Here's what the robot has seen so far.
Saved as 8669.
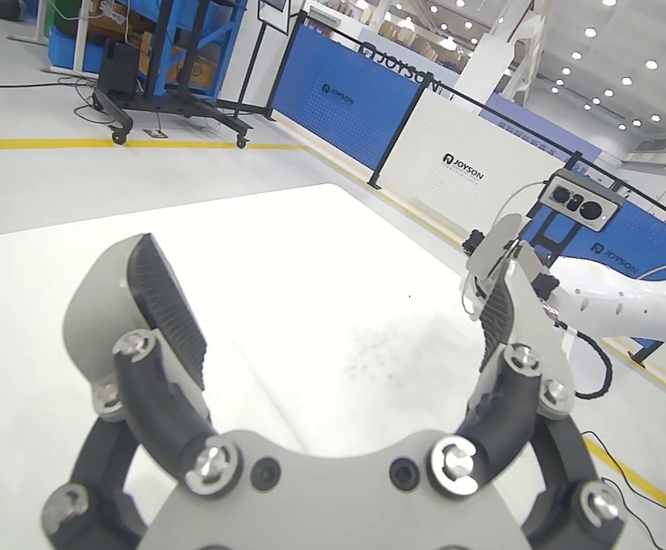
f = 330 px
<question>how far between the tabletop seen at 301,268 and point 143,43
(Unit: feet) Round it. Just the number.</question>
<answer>9</answer>
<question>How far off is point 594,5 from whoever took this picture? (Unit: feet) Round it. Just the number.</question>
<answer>15</answer>
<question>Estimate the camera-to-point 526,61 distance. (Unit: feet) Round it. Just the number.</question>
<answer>19</answer>
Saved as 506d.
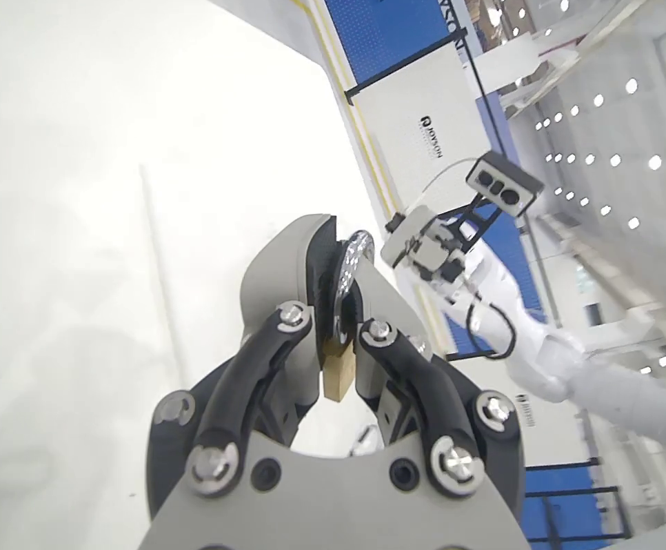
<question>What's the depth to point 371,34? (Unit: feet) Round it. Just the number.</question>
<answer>9</answer>
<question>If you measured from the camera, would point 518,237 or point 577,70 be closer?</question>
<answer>point 518,237</answer>
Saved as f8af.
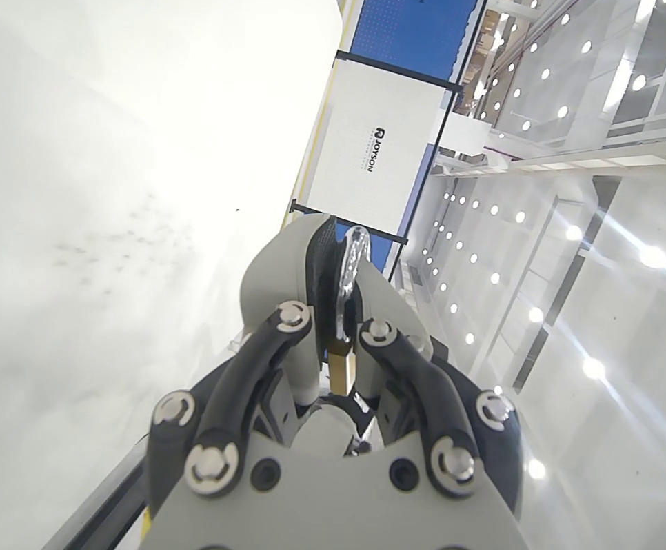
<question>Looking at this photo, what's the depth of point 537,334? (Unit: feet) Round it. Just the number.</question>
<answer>22</answer>
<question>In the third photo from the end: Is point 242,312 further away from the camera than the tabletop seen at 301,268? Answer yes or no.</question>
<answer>No.</answer>
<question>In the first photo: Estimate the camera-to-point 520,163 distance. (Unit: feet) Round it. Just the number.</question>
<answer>9</answer>
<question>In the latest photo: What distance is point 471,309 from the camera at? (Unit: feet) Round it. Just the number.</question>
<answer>27</answer>
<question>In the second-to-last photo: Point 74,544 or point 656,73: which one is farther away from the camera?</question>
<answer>point 656,73</answer>
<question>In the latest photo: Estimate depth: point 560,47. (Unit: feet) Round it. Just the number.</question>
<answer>21</answer>
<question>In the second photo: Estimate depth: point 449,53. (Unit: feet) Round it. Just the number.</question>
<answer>8</answer>
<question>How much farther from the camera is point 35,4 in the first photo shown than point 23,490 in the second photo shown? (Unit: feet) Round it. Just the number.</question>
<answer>8</answer>
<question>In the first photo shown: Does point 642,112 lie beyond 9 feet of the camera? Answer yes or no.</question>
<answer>Yes.</answer>
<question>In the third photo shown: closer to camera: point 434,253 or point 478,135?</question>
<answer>point 478,135</answer>
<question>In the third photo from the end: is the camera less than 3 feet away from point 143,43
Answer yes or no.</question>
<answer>No.</answer>
